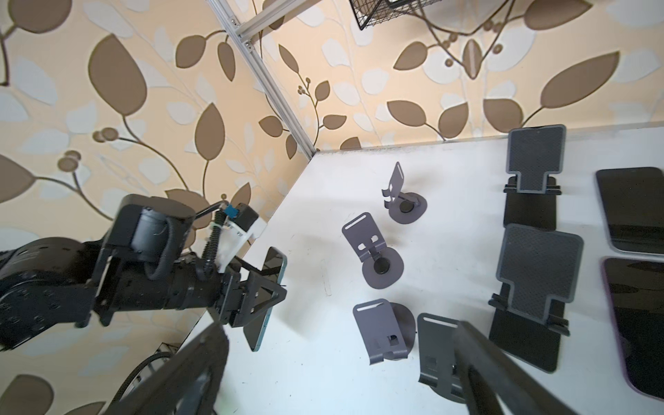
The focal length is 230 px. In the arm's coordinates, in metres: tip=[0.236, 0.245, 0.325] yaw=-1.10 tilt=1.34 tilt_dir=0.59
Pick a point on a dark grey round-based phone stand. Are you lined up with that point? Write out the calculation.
Dark grey round-based phone stand: at (436, 345)
Where the gripper would land, going straight down: below the image
Gap right in the image ≈ 0.016 m
Gap up in the image ≈ 0.062 m
Image right, in the arm's axes = (cos(yaw), sin(yaw)) = (cos(-1.10), sin(-1.10)) = (0.454, -0.891)
Image up, in the arm's axes = (-sin(yaw), cos(yaw)) = (0.891, 0.454)
Move = gap right × image right + gap up × image up = 0.016 × (0.454, -0.891) + 0.062 × (0.891, 0.454) = (0.063, 0.014) m
Target = tip + move = (0.236, 0.245) + (0.063, 0.014) = (0.299, 0.259) m
Length of the move = √(0.063² + 0.014²) = 0.065 m
Lined up (within 0.02 m)? 0.065 ≥ 0.02, so no
